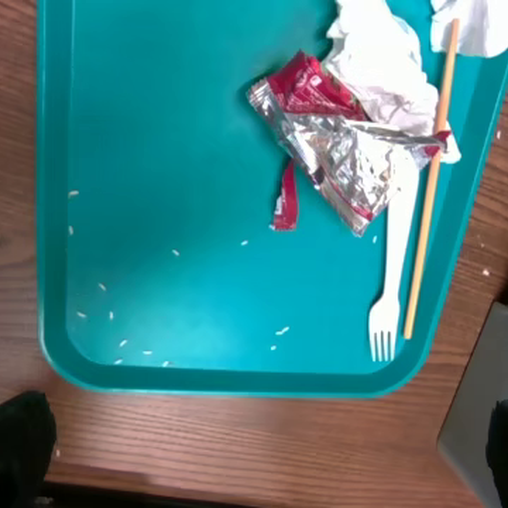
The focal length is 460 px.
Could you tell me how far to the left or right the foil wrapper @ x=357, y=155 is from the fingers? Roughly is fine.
Right by 5 centimetres
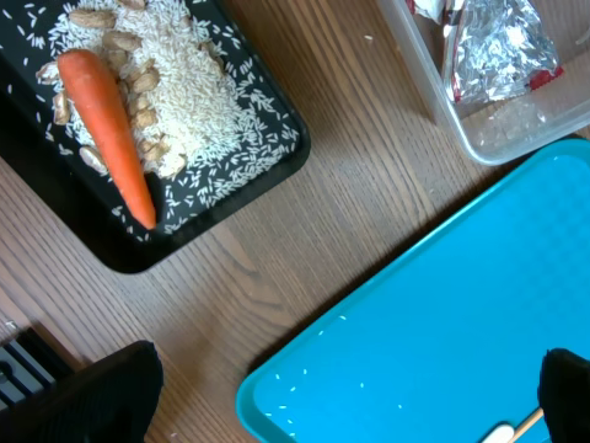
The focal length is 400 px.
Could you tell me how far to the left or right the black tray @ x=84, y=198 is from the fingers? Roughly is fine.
Left by 21 centimetres
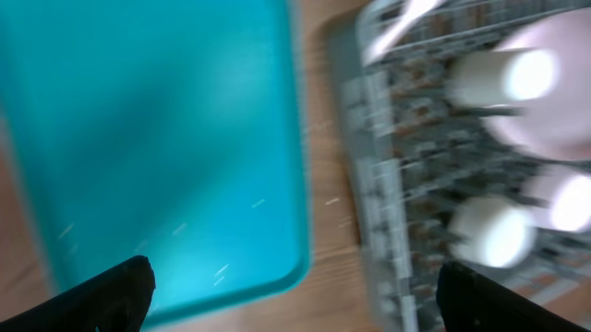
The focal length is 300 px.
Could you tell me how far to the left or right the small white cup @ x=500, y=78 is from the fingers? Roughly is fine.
Right by 24 centimetres
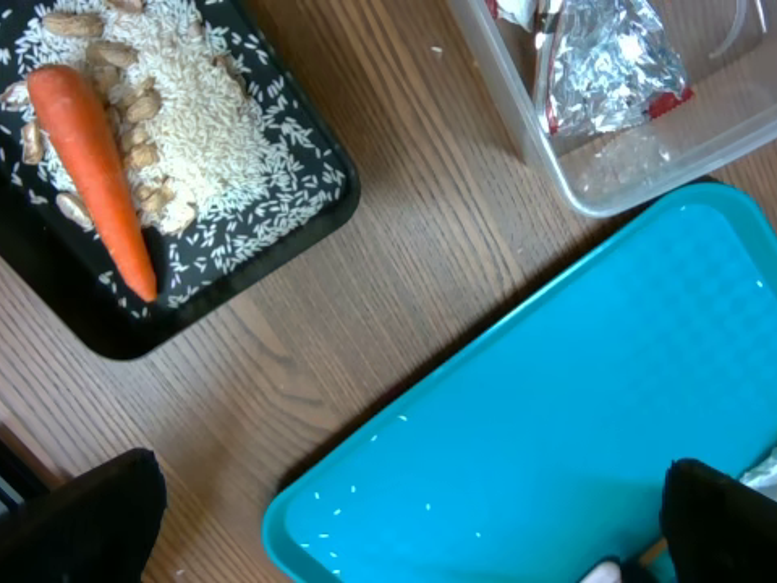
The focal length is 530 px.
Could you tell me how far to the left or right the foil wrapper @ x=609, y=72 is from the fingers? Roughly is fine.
Right by 11 centimetres
